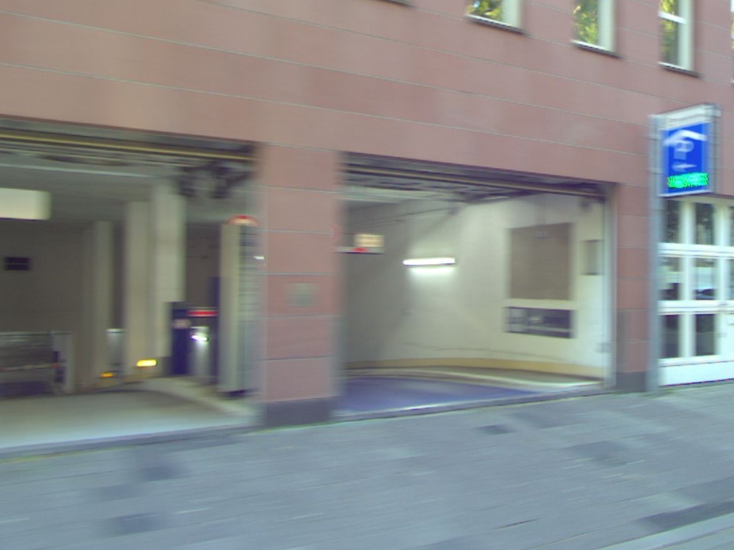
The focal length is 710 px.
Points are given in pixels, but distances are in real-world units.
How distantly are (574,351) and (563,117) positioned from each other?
3129 mm

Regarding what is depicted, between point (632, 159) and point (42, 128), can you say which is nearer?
point (42, 128)

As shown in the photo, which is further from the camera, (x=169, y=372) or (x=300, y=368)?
(x=169, y=372)

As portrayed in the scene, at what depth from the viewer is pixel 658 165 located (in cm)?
830

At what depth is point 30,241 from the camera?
25.2 metres

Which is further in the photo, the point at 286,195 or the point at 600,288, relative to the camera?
the point at 600,288

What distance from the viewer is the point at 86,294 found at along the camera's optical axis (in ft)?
75.8

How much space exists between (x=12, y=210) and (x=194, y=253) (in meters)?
18.4

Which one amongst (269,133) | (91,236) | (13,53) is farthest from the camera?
(91,236)

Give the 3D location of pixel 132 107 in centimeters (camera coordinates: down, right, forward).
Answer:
(-132, -188, 611)

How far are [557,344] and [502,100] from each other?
3.65 metres

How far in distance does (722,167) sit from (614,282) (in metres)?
2.60

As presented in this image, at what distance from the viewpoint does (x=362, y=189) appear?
43.1 feet

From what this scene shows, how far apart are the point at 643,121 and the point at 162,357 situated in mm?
8277

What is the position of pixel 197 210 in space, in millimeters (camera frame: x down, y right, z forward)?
(-1519, -4104, 18285)

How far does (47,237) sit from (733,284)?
22312mm

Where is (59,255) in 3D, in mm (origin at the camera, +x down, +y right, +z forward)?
(-619, -10191, 25582)

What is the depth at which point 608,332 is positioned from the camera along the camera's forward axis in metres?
8.65

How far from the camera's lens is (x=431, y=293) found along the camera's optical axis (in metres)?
12.9

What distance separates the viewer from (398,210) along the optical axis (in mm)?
14002

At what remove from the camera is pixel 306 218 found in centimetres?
680

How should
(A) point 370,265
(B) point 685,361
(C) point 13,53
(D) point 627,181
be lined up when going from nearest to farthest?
(C) point 13,53
(D) point 627,181
(B) point 685,361
(A) point 370,265

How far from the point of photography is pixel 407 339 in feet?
44.8
